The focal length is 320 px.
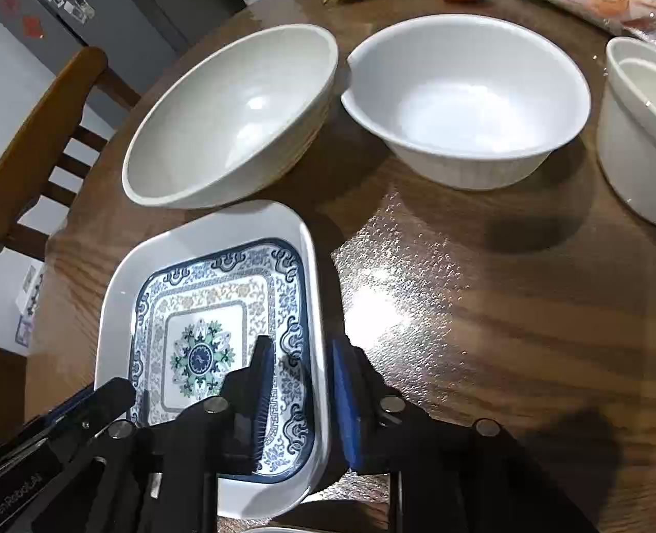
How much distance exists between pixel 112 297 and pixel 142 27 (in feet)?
3.67

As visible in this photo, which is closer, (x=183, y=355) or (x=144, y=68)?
(x=183, y=355)

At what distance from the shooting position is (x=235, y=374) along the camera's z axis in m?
0.09

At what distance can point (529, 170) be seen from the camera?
4.37 inches

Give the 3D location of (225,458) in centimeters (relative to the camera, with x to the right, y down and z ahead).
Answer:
(-2.4, 4.6, 6.3)

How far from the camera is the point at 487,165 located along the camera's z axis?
0.325ft

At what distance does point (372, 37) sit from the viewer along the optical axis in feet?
0.46

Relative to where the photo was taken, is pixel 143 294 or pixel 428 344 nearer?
pixel 428 344

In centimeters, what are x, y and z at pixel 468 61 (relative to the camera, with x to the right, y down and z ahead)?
(8.5, -11.8, 14.3)

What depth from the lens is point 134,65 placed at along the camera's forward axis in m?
0.90

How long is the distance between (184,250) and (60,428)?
0.411 ft

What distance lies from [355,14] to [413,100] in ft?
0.66

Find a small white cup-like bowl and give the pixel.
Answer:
(653, 128)

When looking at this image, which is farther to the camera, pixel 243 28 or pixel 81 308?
pixel 243 28

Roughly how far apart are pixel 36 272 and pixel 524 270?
170.5cm

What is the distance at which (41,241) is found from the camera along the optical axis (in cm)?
29.6

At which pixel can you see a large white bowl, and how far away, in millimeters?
(231, 118), 199 millimeters

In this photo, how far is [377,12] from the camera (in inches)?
9.78

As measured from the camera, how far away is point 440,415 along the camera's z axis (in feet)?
0.36
